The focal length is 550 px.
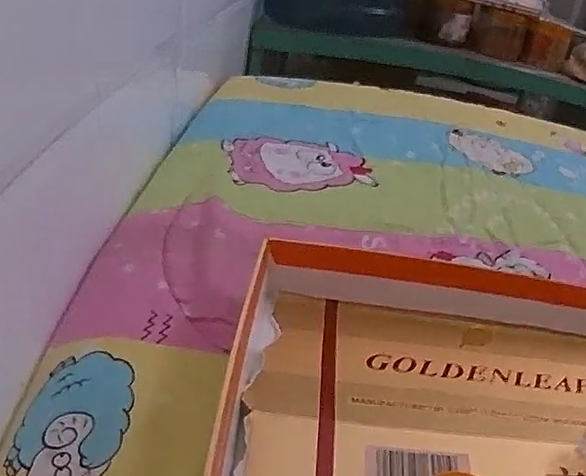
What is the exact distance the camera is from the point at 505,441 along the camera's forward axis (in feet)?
0.667

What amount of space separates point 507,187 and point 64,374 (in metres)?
0.377

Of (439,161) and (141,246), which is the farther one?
(439,161)

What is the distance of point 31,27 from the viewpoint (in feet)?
0.684

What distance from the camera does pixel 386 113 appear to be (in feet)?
1.926

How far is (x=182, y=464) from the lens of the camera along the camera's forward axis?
0.627 ft

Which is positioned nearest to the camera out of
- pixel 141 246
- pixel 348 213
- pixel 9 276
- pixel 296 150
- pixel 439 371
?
pixel 9 276

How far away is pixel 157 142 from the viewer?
44.0 cm

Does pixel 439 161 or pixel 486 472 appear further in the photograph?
pixel 439 161

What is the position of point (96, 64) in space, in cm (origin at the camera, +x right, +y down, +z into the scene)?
(-11.4, -10.1, 29.1)

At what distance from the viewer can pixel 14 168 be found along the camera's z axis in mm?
216

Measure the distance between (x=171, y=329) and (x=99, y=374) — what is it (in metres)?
0.043

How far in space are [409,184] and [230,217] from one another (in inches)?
6.15

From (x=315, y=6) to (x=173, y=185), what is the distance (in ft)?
2.221

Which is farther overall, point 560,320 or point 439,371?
point 560,320

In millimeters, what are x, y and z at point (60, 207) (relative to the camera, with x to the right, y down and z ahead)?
(-120, -20, 267)

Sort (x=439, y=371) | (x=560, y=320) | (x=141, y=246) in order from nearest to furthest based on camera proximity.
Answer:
(x=439, y=371), (x=560, y=320), (x=141, y=246)

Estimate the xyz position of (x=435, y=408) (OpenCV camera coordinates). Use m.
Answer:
(0.059, 0.071, 0.219)

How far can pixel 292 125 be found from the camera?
0.523m

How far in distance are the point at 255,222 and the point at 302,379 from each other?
141mm

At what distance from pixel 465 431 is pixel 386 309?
0.286 ft

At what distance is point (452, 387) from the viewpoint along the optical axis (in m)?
0.232

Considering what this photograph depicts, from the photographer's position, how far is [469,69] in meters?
0.942
